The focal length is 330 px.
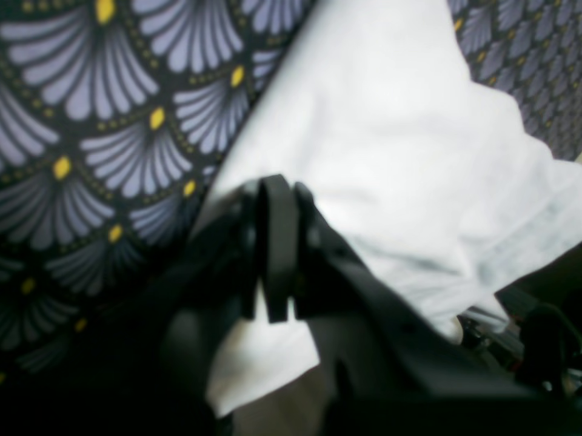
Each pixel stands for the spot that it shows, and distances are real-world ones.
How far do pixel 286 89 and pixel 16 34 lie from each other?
0.069 metres

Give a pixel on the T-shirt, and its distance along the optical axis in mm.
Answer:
(397, 140), 131 mm

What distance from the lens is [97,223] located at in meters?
0.096

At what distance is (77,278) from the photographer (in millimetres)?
100

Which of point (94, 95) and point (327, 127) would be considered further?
point (327, 127)

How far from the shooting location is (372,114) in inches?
4.68

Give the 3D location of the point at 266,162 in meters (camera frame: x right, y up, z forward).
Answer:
(-0.008, 0.018, 0.109)

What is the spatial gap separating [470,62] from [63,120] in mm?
196

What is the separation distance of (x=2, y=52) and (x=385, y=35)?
0.103 meters

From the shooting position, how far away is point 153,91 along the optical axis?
8.7 cm

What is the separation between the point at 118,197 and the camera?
96 millimetres

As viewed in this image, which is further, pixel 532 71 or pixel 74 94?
pixel 532 71

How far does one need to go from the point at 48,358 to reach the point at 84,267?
0.129 ft

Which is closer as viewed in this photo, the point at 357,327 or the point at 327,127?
the point at 357,327

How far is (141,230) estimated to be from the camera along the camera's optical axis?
10.7cm

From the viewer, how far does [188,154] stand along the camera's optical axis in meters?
0.105

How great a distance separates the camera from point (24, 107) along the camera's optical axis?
70mm

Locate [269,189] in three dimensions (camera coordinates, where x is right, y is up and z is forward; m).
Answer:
(-0.007, 0.009, 0.101)
